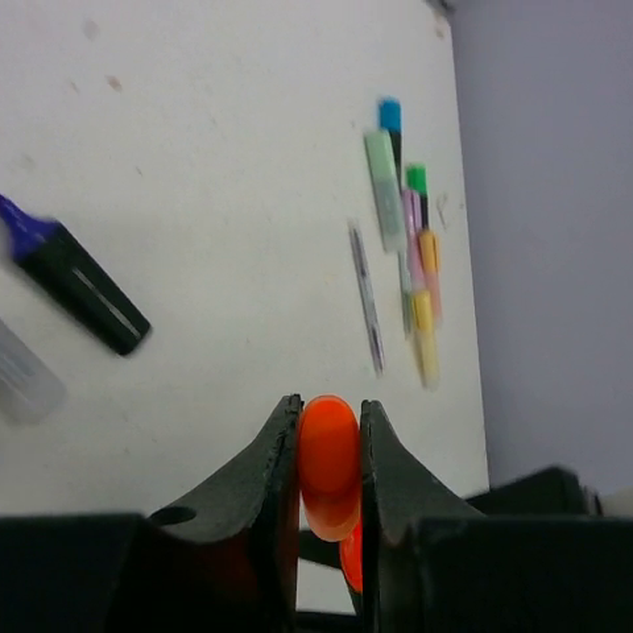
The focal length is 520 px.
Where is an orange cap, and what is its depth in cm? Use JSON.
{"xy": [330, 462], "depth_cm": 11.8}
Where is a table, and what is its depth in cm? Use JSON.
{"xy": [205, 106], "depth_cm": 33.1}
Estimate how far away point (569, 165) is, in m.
0.70
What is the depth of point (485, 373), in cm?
80.2
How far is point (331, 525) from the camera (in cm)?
12.4
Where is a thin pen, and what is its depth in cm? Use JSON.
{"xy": [365, 297], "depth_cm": 48.6}
